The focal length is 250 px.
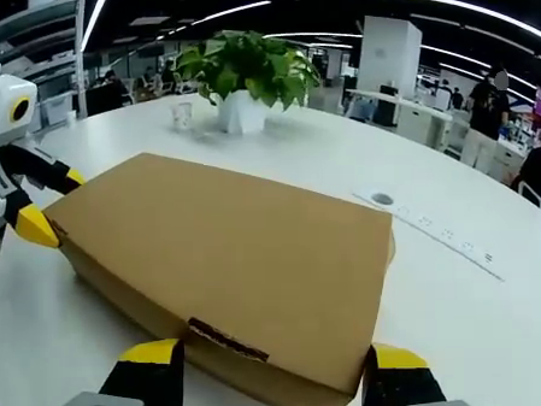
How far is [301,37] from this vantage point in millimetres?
5555

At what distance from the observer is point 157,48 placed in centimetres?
524.3

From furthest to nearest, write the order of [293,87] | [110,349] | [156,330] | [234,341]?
[293,87]
[110,349]
[156,330]
[234,341]

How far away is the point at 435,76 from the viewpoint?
4765mm

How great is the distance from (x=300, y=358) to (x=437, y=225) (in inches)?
14.57

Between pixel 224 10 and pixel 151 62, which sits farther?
pixel 151 62

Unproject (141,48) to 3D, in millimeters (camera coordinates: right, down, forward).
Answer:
(-3247, -4018, 5026)

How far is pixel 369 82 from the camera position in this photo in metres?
4.724

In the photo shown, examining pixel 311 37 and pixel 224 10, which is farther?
pixel 311 37

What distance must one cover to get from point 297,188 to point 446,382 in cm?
21.9

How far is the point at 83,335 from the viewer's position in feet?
0.539

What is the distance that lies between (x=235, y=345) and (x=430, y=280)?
259mm

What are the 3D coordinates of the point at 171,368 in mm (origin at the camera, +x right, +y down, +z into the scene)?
(-38, 62, 77)

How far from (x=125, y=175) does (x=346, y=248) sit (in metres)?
0.215

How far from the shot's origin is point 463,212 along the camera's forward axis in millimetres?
397

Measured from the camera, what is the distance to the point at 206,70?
0.584m

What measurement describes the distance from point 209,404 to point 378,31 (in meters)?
5.970

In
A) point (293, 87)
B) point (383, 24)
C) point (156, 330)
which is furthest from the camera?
point (383, 24)

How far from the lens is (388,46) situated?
413.8 centimetres

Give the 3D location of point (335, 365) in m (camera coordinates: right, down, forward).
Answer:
(0.026, 0.064, 0.083)

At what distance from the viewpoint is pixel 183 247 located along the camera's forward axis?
14.1cm

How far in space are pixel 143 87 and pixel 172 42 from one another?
144.4cm

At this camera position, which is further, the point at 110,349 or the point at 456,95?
the point at 456,95
